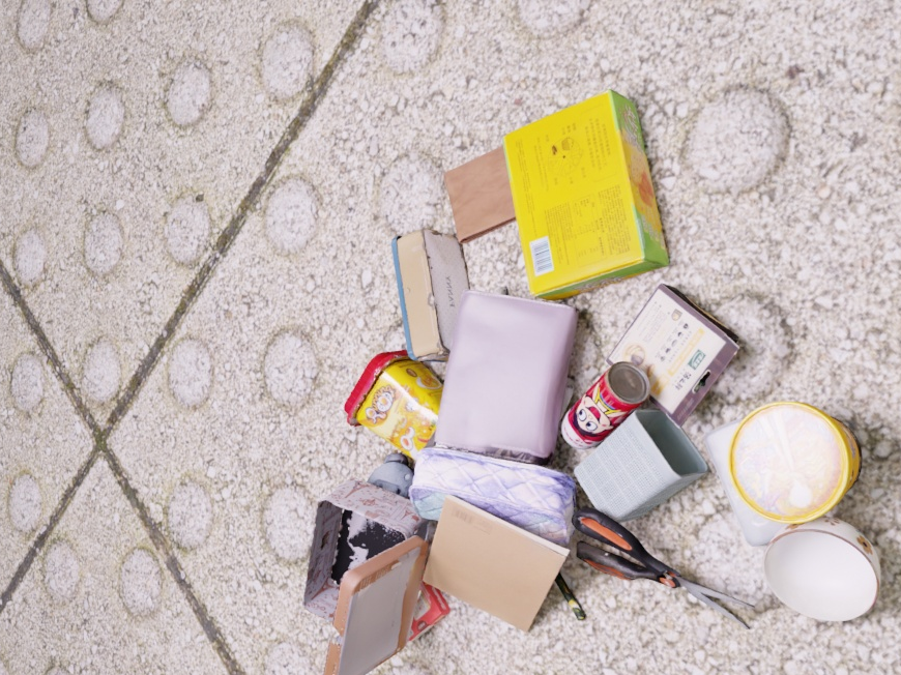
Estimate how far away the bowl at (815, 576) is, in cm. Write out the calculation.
Edges: (763, 570), (880, 570)
Real span ≈ 11.8 cm
Span in pixels = 880 - 763 = 117 px
Focal length ≈ 950 px
Depth = focal length · real span / span in pixels = 950 · 11.8 / 117 = 95.8 cm
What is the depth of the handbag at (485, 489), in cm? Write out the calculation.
Edges: (413, 477), (573, 510)
Real span ≈ 19.3 cm
Span in pixels = √((573 - 413)² + (510 - 477)²) = 163 px
Depth = focal length · real span / span in pixels = 950 · 19.3 / 163 = 112.5 cm
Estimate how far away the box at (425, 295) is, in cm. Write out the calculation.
Edges: (424, 229), (444, 361)
Real span ≈ 17.5 cm
Span in pixels = √((444 - 424)² + (361 - 229)²) = 134 px
Depth = focal length · real span / span in pixels = 950 · 17.5 / 134 = 124.1 cm
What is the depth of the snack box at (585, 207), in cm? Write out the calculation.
Edges: (563, 109), (602, 285)
Real span ≈ 21.5 cm
Span in pixels = √((602 - 563)² + (285 - 109)²) = 180 px
Depth = focal length · real span / span in pixels = 950 · 21.5 / 180 = 113.5 cm
